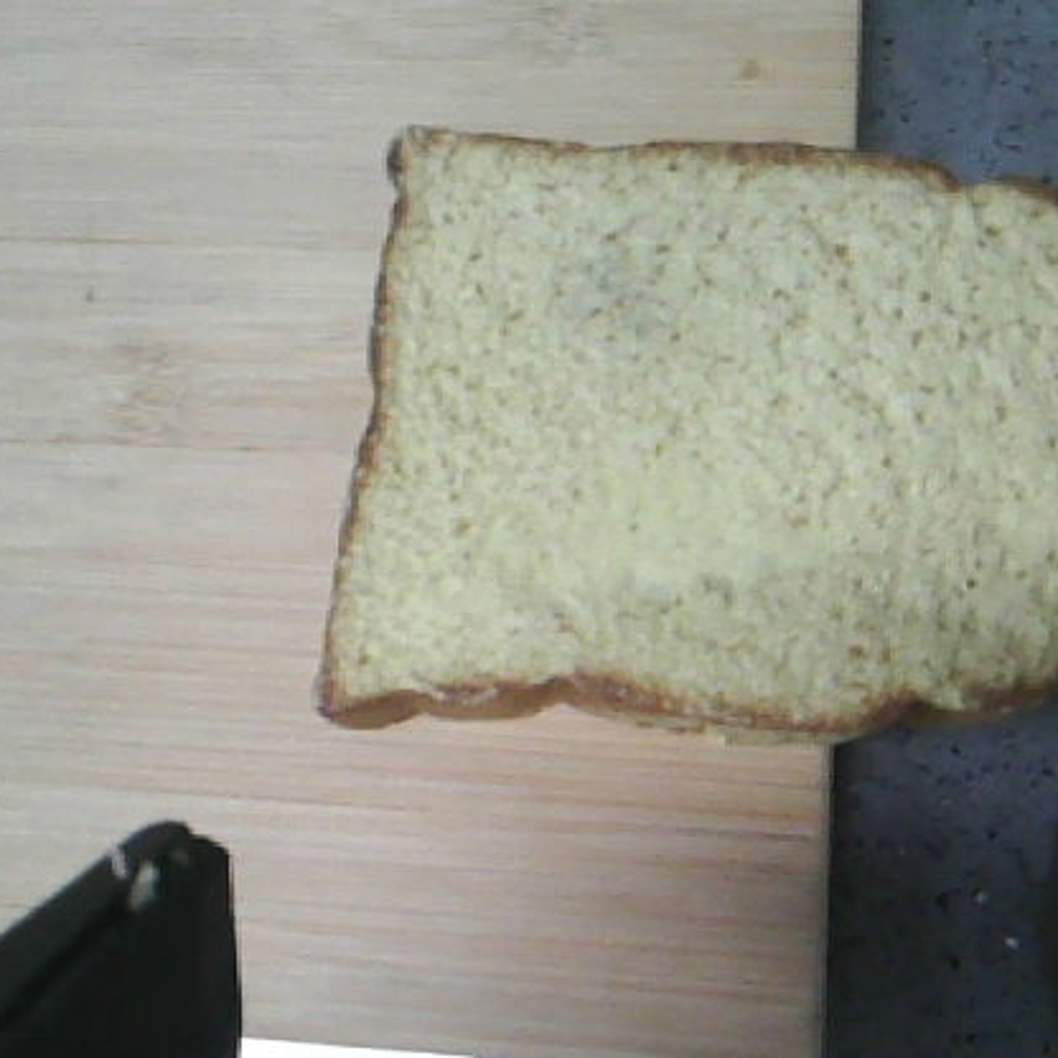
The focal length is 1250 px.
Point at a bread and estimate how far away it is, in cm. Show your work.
Pixel: (754, 438)
Edges: (723, 730), (751, 146)
Span in the image = sqrt((751 - 723)^2 + (730 - 146)^2) = 585 px
Real span: about 11.1 cm
Distance = focal length * real span / span in the image = 1250 * 11.1 / 585 = 23.7 cm
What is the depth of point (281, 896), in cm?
22.9
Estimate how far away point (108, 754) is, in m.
0.239
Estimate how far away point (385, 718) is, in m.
0.230
